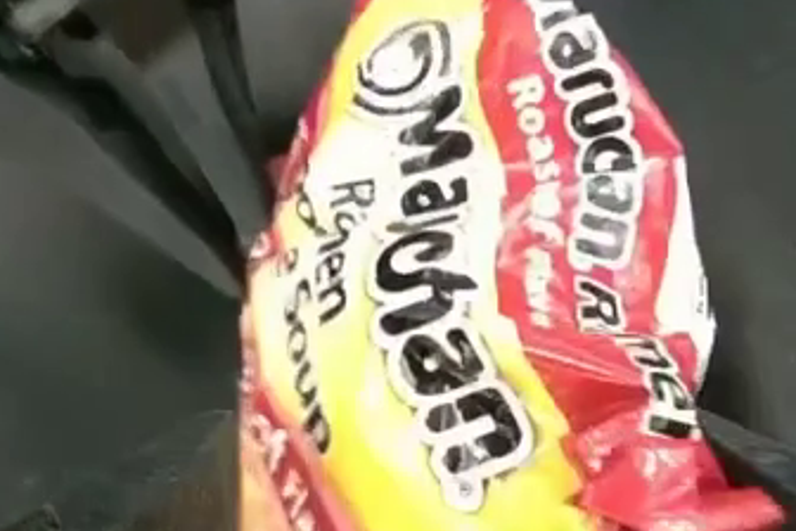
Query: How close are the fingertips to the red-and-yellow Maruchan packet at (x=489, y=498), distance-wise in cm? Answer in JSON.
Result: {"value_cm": 1.2}
